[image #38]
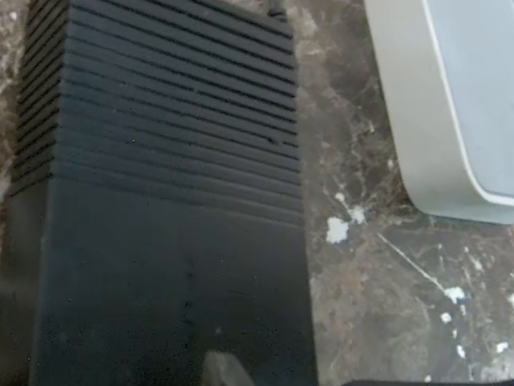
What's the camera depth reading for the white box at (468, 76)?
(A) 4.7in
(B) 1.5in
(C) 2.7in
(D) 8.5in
(D) 8.5in
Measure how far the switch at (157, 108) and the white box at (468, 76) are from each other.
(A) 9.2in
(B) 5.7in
(B) 5.7in
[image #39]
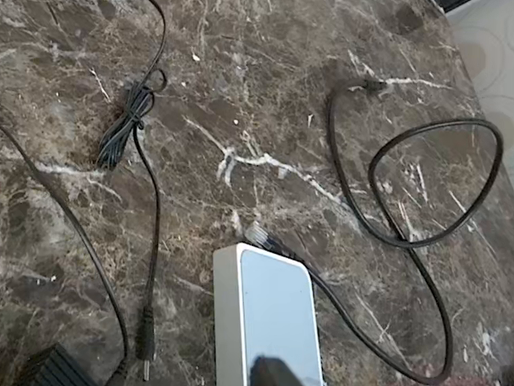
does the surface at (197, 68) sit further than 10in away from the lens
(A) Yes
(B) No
(A) Yes
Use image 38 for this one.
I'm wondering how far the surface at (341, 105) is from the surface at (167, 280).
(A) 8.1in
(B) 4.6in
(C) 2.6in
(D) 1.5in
(B) 4.6in
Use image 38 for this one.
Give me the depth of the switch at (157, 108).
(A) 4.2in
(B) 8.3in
(A) 4.2in
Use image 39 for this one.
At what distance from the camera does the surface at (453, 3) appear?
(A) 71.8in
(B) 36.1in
(B) 36.1in
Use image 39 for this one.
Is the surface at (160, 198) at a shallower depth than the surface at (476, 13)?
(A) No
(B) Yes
(B) Yes
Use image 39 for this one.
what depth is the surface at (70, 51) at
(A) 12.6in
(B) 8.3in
(A) 12.6in
